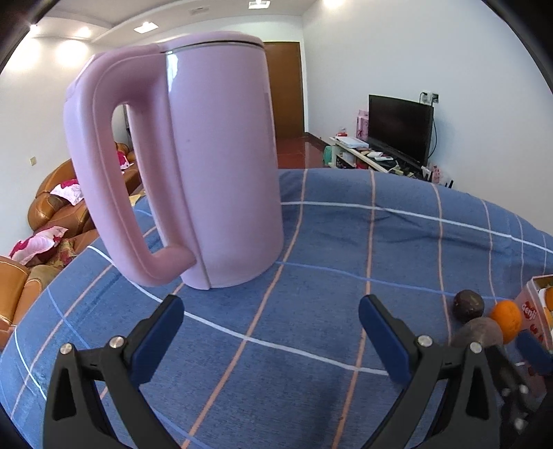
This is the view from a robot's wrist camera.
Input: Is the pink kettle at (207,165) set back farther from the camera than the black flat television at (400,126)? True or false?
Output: False
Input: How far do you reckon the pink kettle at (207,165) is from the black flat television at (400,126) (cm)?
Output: 171.0 centimetres
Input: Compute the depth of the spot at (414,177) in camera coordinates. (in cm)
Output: 111.2 centimetres
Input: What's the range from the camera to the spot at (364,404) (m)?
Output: 0.099 metres
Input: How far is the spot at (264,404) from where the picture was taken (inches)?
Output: 4.2 inches
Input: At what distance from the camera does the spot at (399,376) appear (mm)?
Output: 56 millimetres
